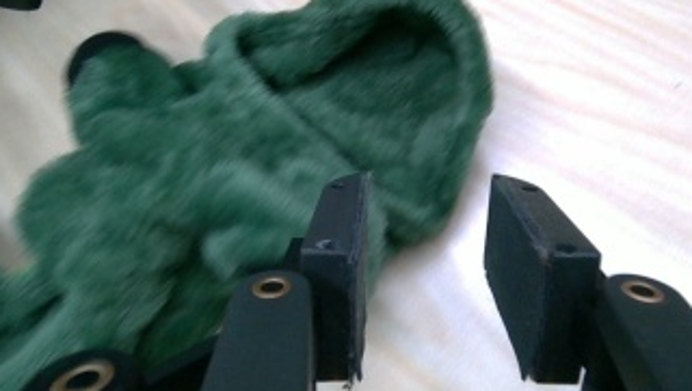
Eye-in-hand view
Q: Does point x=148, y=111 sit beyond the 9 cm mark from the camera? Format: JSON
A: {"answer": true}
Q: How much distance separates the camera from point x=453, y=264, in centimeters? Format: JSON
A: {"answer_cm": 17.6}
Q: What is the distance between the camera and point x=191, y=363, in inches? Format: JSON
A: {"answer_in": 2.6}
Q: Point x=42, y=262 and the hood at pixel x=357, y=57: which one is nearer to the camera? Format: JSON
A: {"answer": "point x=42, y=262"}
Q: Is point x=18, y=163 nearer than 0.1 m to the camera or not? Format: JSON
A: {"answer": false}
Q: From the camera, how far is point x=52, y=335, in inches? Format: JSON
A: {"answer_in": 6.2}
